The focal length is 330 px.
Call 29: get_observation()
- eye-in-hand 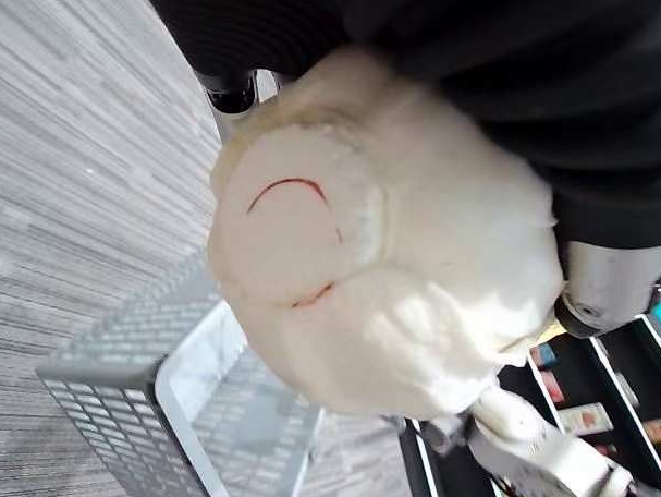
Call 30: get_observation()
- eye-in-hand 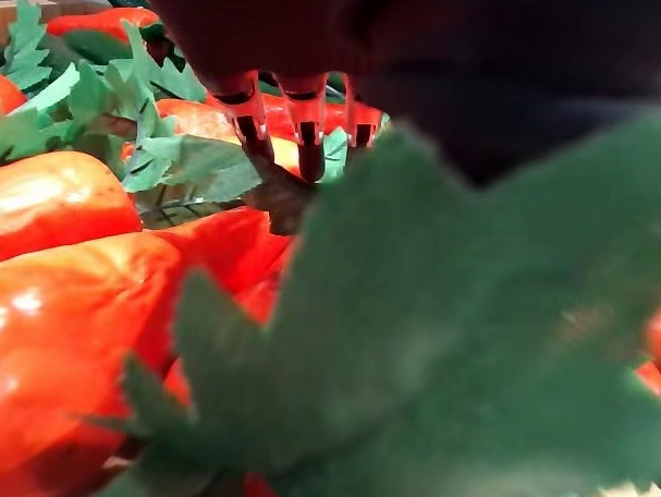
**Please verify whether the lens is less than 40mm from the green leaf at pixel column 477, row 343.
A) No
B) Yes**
A) No

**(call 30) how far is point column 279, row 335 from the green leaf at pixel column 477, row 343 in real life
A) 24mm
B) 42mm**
B) 42mm

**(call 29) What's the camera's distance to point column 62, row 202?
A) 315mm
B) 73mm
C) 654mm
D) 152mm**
C) 654mm

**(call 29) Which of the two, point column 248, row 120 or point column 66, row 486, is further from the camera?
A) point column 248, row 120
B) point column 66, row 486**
B) point column 66, row 486

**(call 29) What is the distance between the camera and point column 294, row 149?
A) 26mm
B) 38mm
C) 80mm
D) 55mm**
C) 80mm

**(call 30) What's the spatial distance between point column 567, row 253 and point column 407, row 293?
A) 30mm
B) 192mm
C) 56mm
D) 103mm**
A) 30mm

